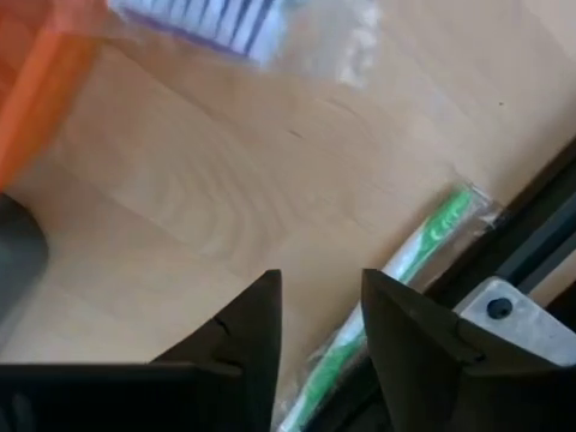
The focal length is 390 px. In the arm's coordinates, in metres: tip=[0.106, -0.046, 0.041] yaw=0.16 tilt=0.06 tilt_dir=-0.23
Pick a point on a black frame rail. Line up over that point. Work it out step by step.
Black frame rail: pixel (569, 228)
Going straight down, the gripper lands at: (302, 217)
Error right in the image ≈ 0.104 m
Error up in the image ≈ -0.002 m
Image right, in the arm's axes = (cos(yaw), sin(yaw)) = (cos(0.16), sin(0.16)) = (0.987, 0.159)
Image up, in the arm's axes = (-sin(yaw), cos(yaw)) = (-0.159, 0.987)
Move = error right × image right + error up × image up = 0.104 × (0.987, 0.159) + (-0.002) × (-0.159, 0.987) = (0.103, 0.015) m
Target = tip + move = (0.106, -0.046) + (0.103, 0.015) = (0.209, -0.031) m
Distance to move = √(0.103² + 0.015²) = 0.104 m
Lined up before the move (within 0.02 m)? 0.104 ≥ 0.02, so no
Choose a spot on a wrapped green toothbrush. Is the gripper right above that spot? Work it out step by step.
Wrapped green toothbrush: pixel (425, 245)
Going straight down, the gripper lands at: (302, 217)
Error right in the image ≈ 0.053 m
Error up in the image ≈ -0.013 m
Image right, in the arm's axes = (cos(yaw), sin(yaw)) = (cos(0.16), sin(0.16)) = (0.987, 0.159)
Image up, in the arm's axes = (-sin(yaw), cos(yaw)) = (-0.159, 0.987)
Move = error right × image right + error up × image up = 0.053 × (0.987, 0.159) + (-0.013) × (-0.159, 0.987) = (0.054, -0.004) m
Target = tip + move = (0.106, -0.046) + (0.054, -0.004) = (0.160, -0.050) m
Distance to move = √(0.054² + (-0.004)²) = 0.054 m
Lined up (within 0.02 m)? 0.054 ≥ 0.02, so no
